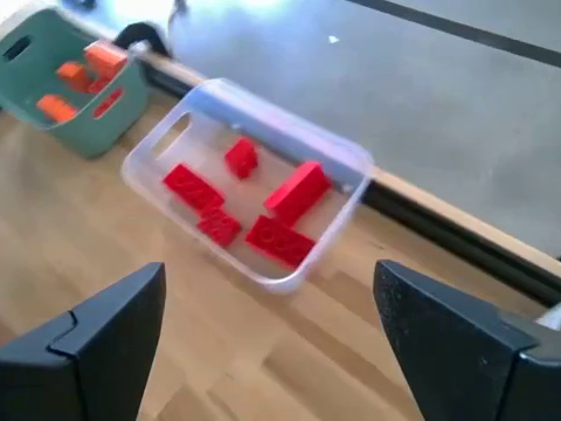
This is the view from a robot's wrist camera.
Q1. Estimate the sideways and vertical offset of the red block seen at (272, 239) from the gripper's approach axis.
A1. right: 22 mm, down: 91 mm

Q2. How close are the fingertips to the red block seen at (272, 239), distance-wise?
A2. 244 mm

